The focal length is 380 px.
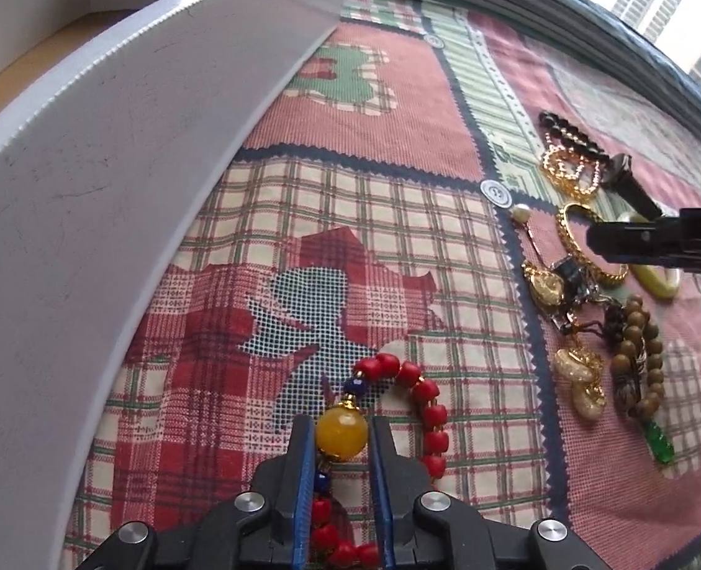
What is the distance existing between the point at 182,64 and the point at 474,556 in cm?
15.1

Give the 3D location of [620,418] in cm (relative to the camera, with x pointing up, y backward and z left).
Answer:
(-6.7, -16.0, -14.7)

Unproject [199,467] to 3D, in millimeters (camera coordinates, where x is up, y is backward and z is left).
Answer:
(-59, -109, 50)

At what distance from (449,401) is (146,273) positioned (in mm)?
129

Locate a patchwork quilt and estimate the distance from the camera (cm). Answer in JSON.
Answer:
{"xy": [392, 230], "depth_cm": 18.5}

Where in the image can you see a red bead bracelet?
[429,416]

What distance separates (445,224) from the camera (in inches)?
7.71

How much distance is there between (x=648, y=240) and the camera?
151mm

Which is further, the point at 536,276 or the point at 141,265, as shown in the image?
the point at 536,276

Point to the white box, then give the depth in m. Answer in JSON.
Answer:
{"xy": [31, 267], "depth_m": 0.063}

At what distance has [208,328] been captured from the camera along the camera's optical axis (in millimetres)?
137

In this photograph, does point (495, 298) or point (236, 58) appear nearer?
point (236, 58)

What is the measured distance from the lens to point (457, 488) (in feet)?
0.41

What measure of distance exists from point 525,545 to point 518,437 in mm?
87

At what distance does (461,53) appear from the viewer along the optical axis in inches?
13.83

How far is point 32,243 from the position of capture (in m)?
0.06

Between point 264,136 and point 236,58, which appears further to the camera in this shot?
point 264,136

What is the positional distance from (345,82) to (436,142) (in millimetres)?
82

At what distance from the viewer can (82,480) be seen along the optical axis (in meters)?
0.10

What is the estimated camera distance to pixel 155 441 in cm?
11.0
